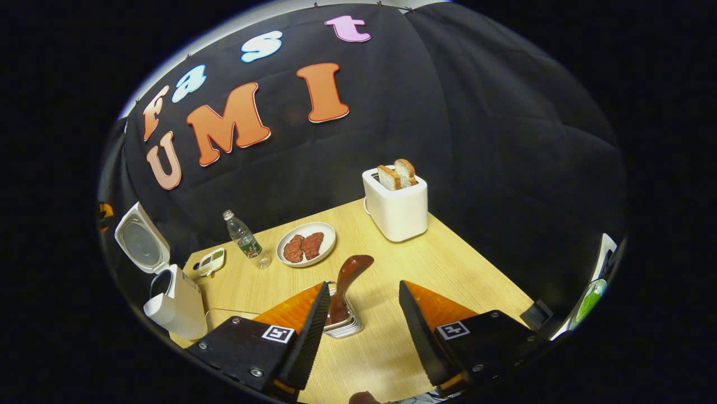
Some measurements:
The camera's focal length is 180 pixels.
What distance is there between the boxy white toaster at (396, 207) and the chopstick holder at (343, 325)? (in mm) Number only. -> 291
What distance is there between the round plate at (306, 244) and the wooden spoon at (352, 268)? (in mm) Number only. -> 374
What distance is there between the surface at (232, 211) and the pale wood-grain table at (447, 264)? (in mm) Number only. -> 877
